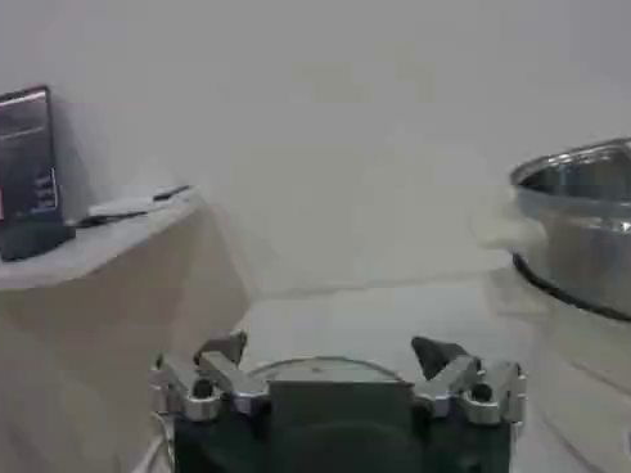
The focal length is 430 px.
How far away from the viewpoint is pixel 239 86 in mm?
723

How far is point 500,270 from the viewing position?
373mm

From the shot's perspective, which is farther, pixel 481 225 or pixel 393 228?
pixel 393 228

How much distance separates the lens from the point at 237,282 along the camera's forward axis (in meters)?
0.805

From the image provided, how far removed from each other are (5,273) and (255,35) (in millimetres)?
499

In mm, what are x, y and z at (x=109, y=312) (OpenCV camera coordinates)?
(-420, 156, 859)

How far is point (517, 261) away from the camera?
0.343 m

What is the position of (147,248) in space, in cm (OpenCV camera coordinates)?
(-32.6, 2.4, 81.8)

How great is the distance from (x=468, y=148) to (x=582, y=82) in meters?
0.175

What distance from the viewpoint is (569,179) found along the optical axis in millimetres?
425

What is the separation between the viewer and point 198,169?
77.6cm

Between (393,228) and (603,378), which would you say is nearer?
(603,378)

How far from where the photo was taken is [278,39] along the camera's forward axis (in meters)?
0.689

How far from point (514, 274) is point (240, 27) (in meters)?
0.586

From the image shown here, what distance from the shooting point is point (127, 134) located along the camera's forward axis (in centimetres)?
78.8

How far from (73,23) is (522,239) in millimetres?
830

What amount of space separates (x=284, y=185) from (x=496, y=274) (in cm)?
45.0

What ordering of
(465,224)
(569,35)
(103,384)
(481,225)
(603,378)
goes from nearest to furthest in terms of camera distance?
(603,378) < (481,225) < (569,35) < (465,224) < (103,384)

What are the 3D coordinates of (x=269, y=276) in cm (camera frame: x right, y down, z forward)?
(-8.6, 7.5, 79.1)

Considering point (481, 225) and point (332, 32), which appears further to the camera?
point (332, 32)

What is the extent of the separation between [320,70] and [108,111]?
40.6cm

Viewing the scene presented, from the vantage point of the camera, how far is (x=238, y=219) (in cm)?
78.2

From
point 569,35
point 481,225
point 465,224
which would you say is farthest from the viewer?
point 465,224
